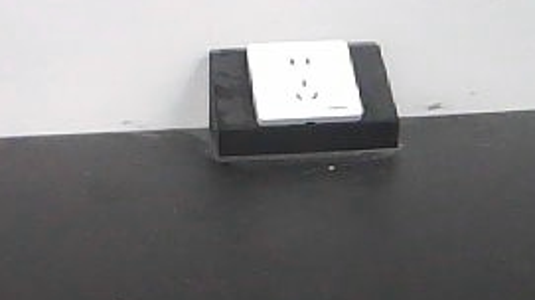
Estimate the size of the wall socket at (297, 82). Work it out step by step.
Actual span ≈ 8.8 cm
Opposite edges: (251, 85), (356, 79)
Span in the image = sqrt((356 - 251)^2 + (85 - 79)^2) = 105 px
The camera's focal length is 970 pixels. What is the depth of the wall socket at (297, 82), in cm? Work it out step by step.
Distance = focal length * actual span / span in the image = 970 * 8.8 / 105 = 81.3 cm
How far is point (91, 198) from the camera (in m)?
0.695
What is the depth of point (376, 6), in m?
0.843
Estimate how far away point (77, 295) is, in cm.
54.1
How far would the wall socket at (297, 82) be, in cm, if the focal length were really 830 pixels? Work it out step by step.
Distance = focal length * actual span / span in the image = 830 * 8.8 / 105 = 69.6 cm
